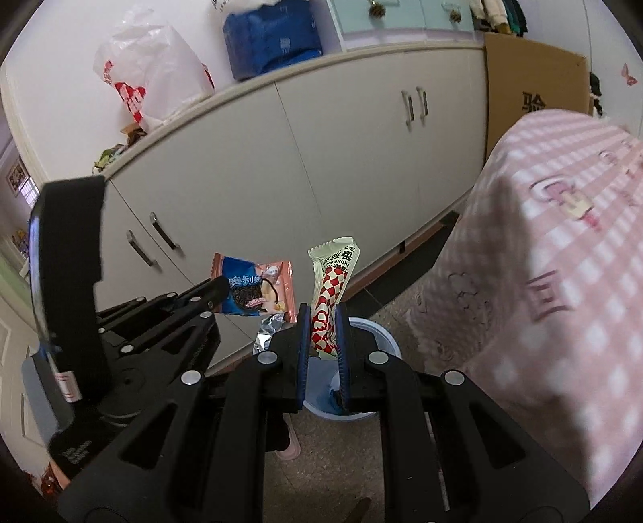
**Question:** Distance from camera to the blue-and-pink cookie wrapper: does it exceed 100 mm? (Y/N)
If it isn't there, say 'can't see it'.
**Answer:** Y

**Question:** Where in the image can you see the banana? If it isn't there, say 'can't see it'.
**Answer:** can't see it

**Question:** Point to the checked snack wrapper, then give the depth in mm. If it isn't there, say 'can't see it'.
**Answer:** (x=332, y=290), 130 mm

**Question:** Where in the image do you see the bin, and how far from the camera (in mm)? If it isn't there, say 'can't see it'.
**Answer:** (x=386, y=337), 510 mm

